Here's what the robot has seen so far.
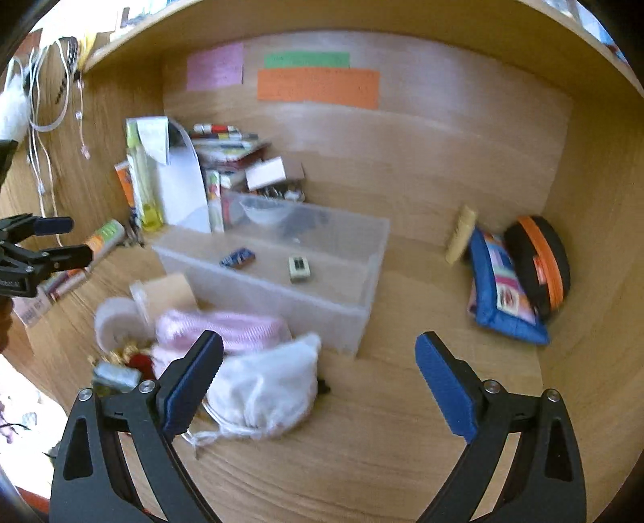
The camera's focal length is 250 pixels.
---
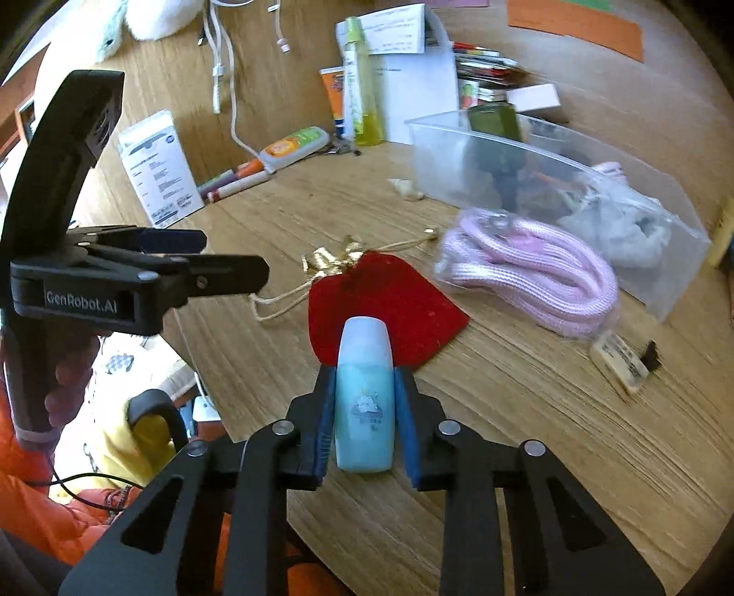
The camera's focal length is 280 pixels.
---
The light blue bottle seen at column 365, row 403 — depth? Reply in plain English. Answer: Roughly 103 mm from the viewpoint.
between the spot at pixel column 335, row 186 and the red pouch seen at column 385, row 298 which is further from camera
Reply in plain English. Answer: The spot at pixel column 335, row 186 sits farther back.
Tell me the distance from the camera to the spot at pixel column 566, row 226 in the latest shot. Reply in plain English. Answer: Its depth is about 160 mm.
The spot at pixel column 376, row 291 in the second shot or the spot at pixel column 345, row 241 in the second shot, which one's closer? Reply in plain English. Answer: The spot at pixel column 376, row 291 in the second shot is nearer the lens.
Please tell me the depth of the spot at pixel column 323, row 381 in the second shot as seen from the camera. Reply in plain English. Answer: Around 104 mm.
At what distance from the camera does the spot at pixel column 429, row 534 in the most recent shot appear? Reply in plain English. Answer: 81 mm or so.
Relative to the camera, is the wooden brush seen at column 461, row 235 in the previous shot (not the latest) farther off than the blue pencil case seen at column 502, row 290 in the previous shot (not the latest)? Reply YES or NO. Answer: YES
